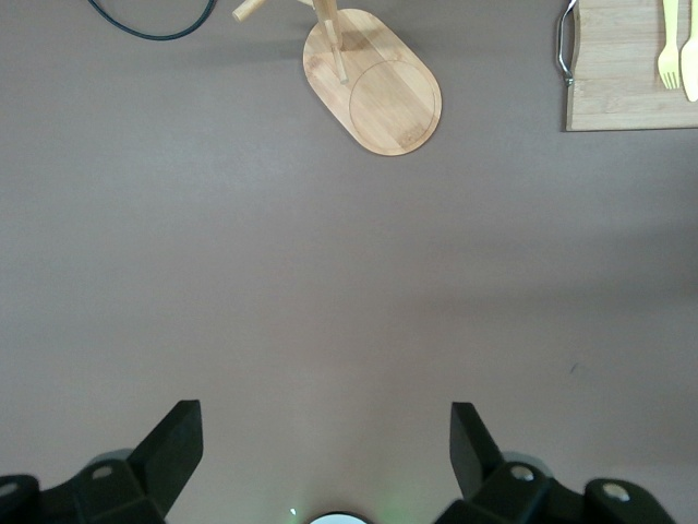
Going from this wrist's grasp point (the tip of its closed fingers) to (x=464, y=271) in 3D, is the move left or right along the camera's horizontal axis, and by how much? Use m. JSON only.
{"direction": "right", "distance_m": 0.179}

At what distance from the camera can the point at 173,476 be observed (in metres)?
0.129

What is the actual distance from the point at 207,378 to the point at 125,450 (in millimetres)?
197

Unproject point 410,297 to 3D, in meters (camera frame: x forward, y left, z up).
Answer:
(0.648, -0.089, -0.047)

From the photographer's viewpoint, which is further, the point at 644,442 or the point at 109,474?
the point at 644,442

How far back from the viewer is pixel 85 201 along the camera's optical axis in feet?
2.086

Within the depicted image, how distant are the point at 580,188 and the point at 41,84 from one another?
2.617ft

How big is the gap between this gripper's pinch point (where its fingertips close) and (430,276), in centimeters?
49.6

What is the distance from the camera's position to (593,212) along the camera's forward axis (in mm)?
618

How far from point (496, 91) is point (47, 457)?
92.9 centimetres

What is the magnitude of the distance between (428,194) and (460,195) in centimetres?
4.8

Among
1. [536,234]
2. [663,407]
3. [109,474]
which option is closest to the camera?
[109,474]

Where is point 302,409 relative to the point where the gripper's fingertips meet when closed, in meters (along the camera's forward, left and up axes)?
(0.520, 0.071, -0.170)

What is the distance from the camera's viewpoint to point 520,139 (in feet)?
1.979

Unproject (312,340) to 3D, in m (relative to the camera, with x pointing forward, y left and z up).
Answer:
(0.663, 0.063, -0.115)

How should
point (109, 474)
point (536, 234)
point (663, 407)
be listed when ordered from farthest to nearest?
point (663, 407) > point (536, 234) > point (109, 474)

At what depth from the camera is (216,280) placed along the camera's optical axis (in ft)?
2.136

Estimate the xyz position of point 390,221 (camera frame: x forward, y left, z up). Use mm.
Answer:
(629, -57, 68)

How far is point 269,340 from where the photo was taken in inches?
26.19

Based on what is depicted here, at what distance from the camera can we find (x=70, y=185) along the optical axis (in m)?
0.632

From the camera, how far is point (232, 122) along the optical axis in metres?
0.611

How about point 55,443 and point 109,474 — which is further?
point 55,443

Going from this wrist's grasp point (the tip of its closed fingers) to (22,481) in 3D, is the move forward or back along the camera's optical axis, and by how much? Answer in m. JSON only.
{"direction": "back", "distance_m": 0.053}

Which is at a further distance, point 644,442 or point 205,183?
point 644,442

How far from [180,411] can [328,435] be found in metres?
0.595

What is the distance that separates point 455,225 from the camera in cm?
62.7

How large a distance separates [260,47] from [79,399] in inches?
24.63
